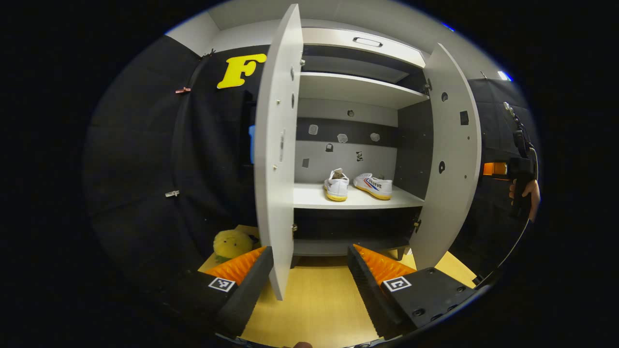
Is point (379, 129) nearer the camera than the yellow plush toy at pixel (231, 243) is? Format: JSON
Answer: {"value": false}
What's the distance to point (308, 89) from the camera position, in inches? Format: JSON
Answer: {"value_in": 20.6}
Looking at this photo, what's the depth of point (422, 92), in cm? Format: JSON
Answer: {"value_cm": 38.6}
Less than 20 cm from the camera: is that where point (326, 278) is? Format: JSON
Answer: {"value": false}
